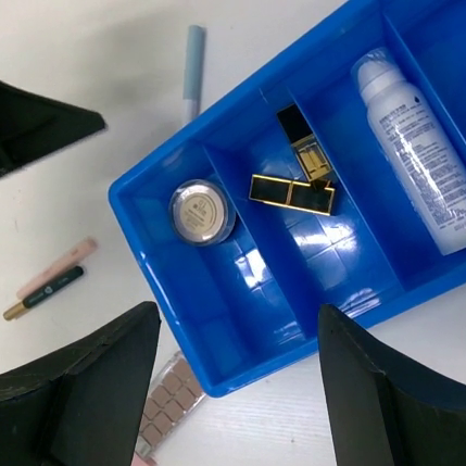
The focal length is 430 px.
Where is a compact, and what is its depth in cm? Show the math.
Position in the image: (200, 210)
Opposite edges: (186, 182), (216, 243)
Apparent size = √((216 - 186)² + (243 - 182)²) = 68 px
Actual size ≈ 6.3 cm
Depth = focal length × actual size / apparent size = 430 × 6.3 / 68 = 39.8 cm
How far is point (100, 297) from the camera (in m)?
0.477
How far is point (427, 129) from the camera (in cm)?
30.3
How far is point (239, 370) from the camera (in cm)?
35.6
